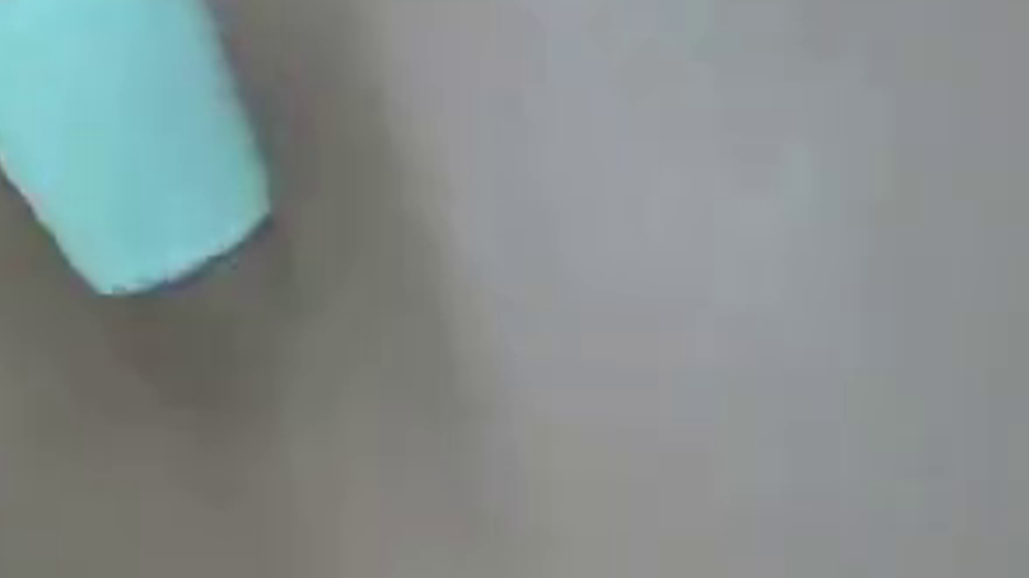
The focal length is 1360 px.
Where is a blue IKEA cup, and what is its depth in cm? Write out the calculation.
Location: (82, 64)
Opposite edges: (5, 172), (224, 62)
Size in the image = √((224 - 5)² + (172 - 62)²) = 245 px
Physical size ≈ 6.3 cm
Distance = focal length · physical size / size in the image = 1360 · 6.3 / 245 = 35.0 cm
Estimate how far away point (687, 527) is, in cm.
40.4
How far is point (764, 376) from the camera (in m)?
0.396
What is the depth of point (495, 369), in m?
0.400
